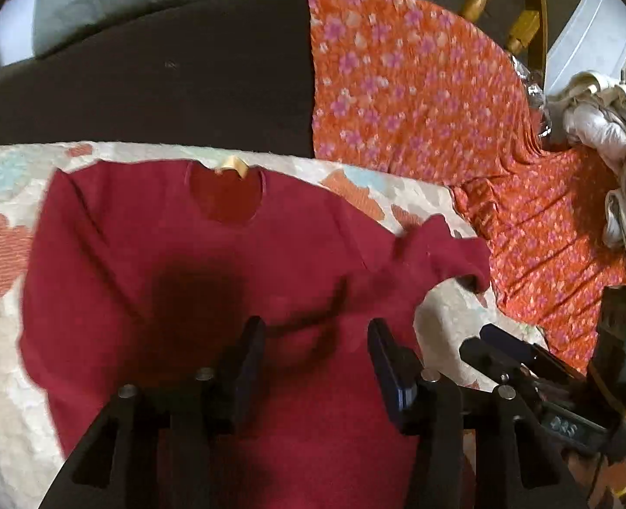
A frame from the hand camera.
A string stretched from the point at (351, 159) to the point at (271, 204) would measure 9.8 inches.
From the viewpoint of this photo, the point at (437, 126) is 17.8 inches away.
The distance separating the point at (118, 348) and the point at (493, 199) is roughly 29.9 inches.
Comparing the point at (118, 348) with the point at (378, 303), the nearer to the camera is the point at (118, 348).
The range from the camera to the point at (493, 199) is 22.2 inches.
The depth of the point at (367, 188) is 17.3 inches.
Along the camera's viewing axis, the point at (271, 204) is 11.4 inches out.
